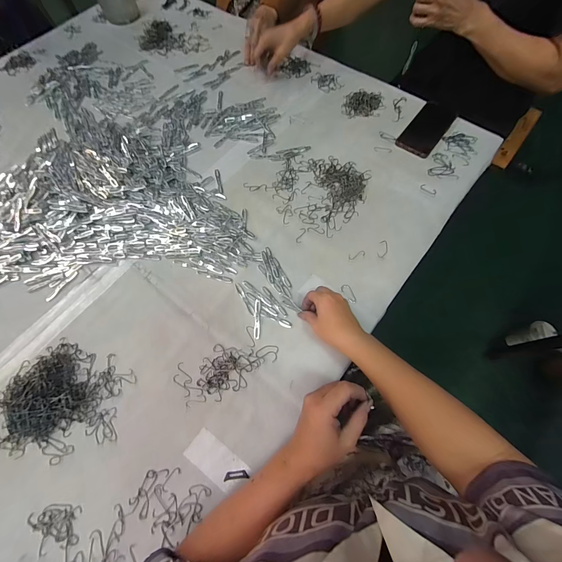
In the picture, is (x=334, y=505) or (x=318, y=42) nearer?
(x=334, y=505)

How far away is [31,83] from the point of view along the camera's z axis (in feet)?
2.532

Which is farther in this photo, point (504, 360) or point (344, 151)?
point (504, 360)

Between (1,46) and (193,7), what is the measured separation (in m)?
0.637

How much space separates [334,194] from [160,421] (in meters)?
0.527

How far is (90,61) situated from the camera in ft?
2.617

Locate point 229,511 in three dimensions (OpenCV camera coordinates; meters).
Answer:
(-0.060, 0.269, 0.333)

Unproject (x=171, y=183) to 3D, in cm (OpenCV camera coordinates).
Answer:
(-23.3, -20.8, 60.7)

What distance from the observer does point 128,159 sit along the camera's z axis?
1.979 feet

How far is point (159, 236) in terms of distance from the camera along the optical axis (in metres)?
0.564

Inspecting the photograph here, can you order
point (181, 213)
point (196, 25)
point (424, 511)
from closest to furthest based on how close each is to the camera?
point (424, 511) → point (181, 213) → point (196, 25)

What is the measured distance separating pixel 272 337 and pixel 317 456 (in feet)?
0.665

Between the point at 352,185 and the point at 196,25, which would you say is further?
the point at 196,25

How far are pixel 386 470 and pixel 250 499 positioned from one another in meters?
0.194

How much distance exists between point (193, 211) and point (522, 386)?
1485 millimetres

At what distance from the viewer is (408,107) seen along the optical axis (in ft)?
2.296

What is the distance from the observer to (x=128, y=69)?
0.780 m

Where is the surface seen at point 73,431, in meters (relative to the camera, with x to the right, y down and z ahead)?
(-0.322, 0.234, 0.443)

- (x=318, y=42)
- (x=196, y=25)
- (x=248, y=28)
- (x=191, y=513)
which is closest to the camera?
(x=191, y=513)

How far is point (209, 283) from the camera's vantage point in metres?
0.528

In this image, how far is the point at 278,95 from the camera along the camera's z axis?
723 millimetres

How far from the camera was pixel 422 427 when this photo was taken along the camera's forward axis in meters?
0.349

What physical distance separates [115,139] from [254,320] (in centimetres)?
51.4
